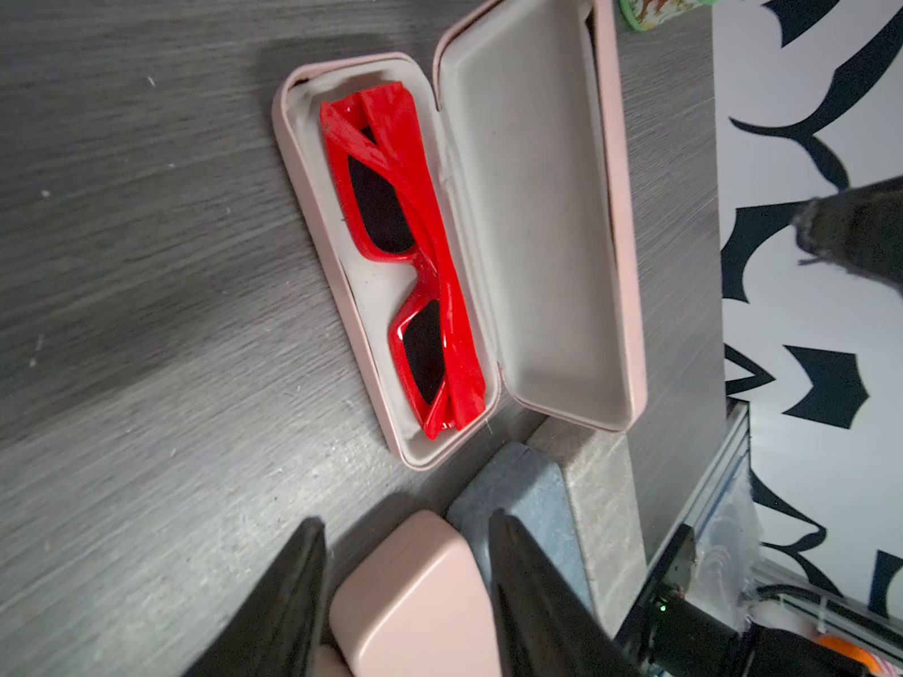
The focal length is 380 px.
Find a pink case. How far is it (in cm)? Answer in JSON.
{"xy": [523, 132], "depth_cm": 14.6}
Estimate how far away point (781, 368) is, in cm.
47.8
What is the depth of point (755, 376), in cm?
50.3
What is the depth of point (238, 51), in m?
0.13
